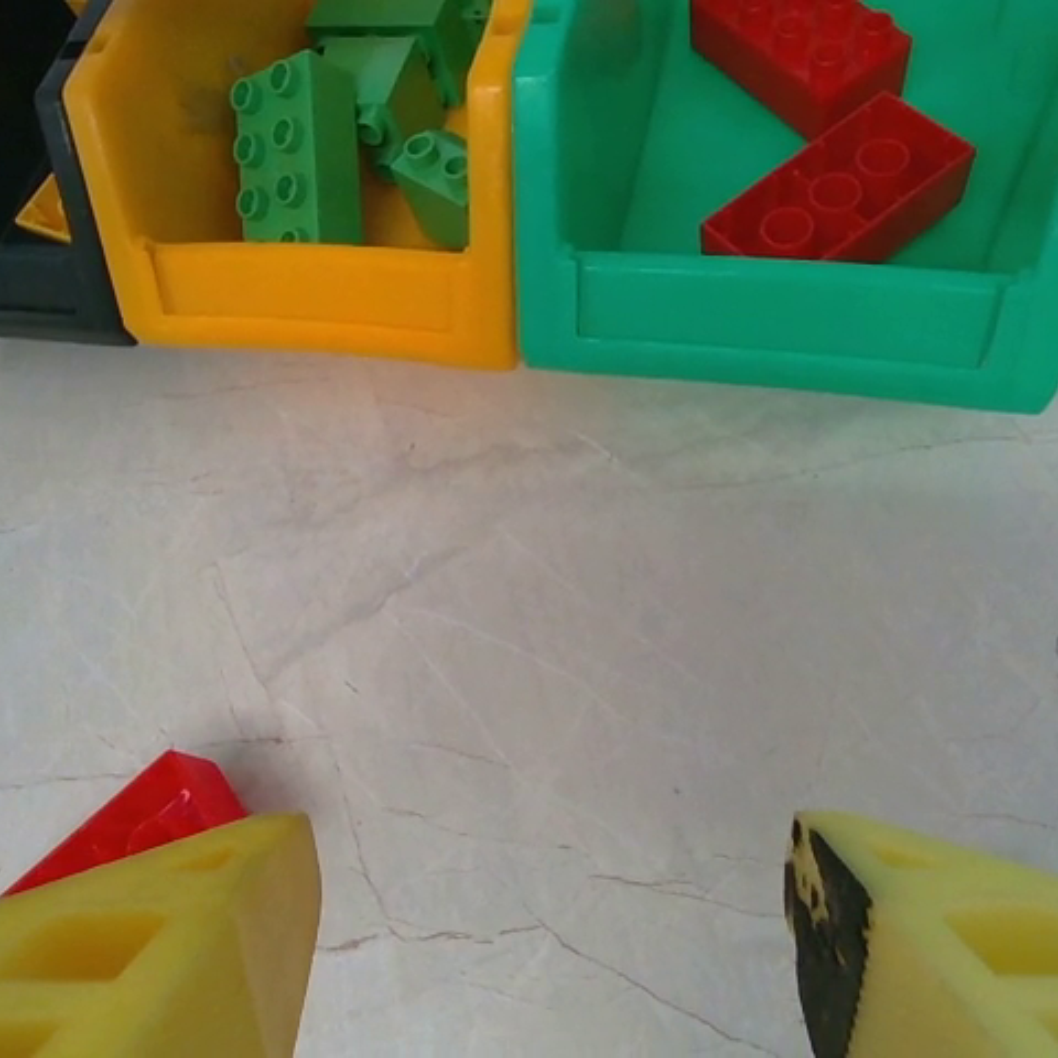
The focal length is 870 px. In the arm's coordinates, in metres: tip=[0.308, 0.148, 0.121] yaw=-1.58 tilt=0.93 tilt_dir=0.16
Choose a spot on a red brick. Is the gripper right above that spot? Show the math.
Red brick: pixel (139, 812)
Where the gripper would land: (655, 903)
Offset right in the image ≈ -0.116 m
Offset up in the image ≈ 0.020 m
Image right, in the arm's axes = (cos(yaw), sin(yaw)) = (cos(-1.58), sin(-1.58)) = (-0.009, -1.000)
Image up, in the arm's axes = (-sin(yaw), cos(yaw)) = (1.000, -0.009)
Move = offset right × image right + offset up × image up = -0.116 × (-0.009, -1.000) + 0.020 × (1.000, -0.009) = (0.021, 0.116) m
Goal = tip + move = (0.308, 0.148) + (0.021, 0.116) = (0.329, 0.264) m
Length of the move = √(0.021² + 0.116²) = 0.118 m
Lined up (within 0.02 m)? 0.118 ≥ 0.02, so no
